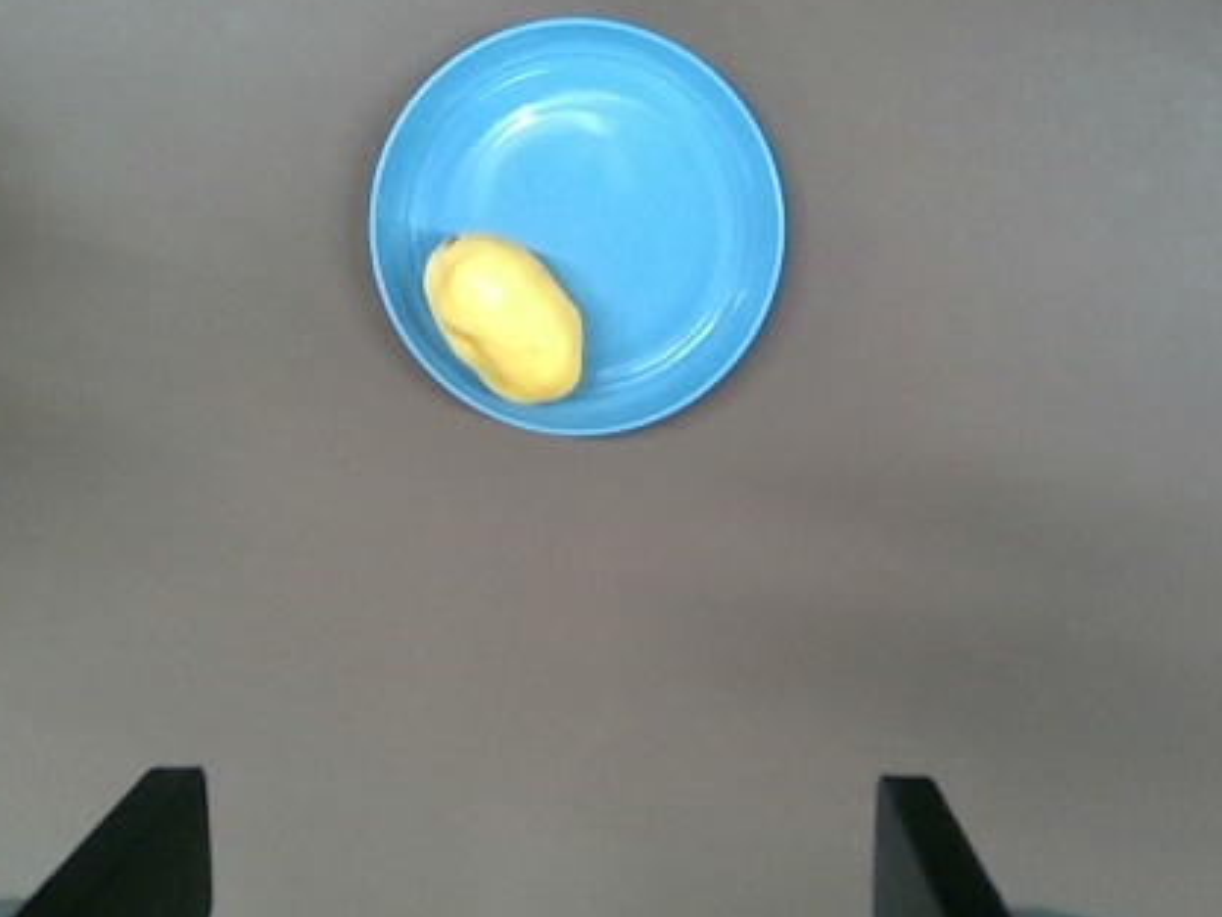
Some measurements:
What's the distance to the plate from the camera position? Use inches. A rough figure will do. 22 inches
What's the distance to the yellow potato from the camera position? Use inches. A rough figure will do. 20 inches
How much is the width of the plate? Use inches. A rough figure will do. 8 inches
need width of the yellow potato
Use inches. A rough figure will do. 2 inches
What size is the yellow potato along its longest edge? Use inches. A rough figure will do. 3 inches
